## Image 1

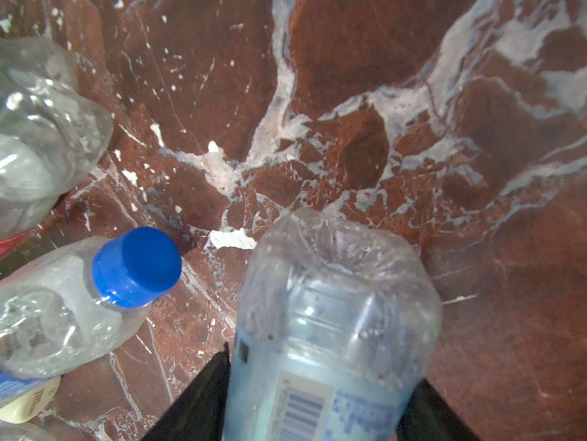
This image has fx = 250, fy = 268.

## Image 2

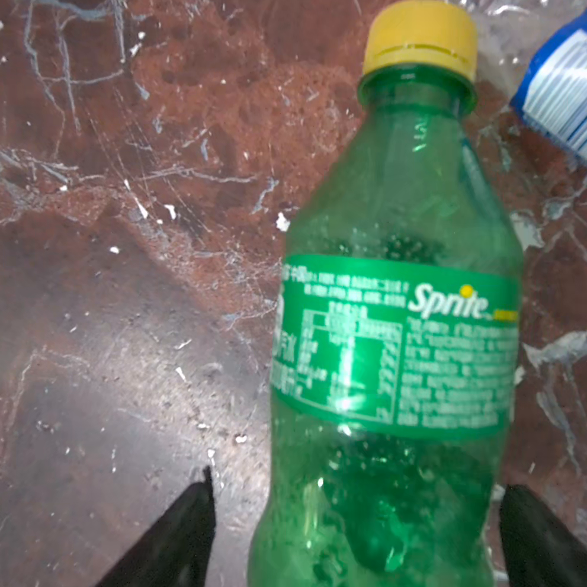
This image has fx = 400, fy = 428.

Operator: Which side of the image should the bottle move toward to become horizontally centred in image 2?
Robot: left
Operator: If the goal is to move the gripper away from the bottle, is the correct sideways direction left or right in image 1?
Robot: right
